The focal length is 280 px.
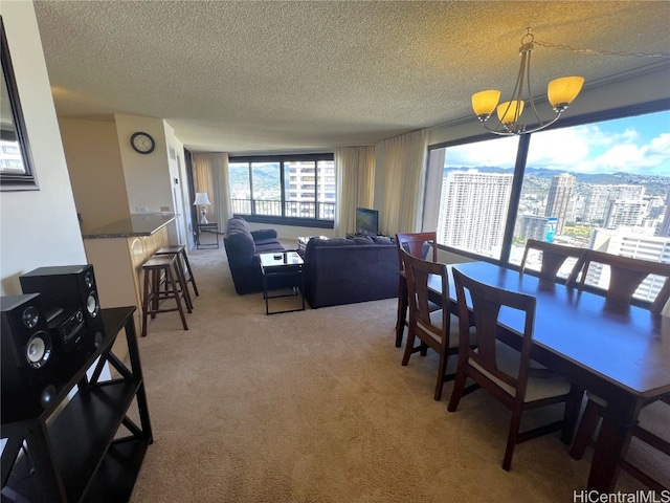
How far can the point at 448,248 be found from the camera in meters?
4.12

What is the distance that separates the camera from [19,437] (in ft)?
2.47

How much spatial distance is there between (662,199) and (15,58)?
3.95 meters

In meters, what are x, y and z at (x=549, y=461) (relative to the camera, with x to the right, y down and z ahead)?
(1.15, 1.13, 1.48)

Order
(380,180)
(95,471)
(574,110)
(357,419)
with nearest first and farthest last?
1. (95,471)
2. (357,419)
3. (574,110)
4. (380,180)

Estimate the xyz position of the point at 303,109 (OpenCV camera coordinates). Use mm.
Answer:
(-370, -1644, 3193)

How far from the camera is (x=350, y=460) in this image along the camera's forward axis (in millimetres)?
1474

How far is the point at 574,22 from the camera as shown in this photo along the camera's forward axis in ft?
4.79

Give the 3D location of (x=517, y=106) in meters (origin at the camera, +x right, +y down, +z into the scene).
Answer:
(1.09, -0.87, 1.65)

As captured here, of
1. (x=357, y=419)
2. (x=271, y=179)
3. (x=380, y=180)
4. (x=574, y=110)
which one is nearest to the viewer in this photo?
(x=357, y=419)

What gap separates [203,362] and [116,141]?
405 cm

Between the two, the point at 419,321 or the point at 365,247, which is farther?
the point at 365,247

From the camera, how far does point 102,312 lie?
1.34 metres

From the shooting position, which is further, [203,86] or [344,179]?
[344,179]

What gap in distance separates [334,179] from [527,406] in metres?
6.18

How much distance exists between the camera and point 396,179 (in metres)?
5.02

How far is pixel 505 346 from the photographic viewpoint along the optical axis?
1.76m

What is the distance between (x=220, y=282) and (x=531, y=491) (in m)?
3.93

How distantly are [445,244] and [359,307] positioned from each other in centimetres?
187

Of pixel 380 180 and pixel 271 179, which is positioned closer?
pixel 380 180

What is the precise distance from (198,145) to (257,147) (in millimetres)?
1284

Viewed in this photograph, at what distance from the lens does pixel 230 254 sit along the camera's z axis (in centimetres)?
352

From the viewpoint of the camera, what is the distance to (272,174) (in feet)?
24.6
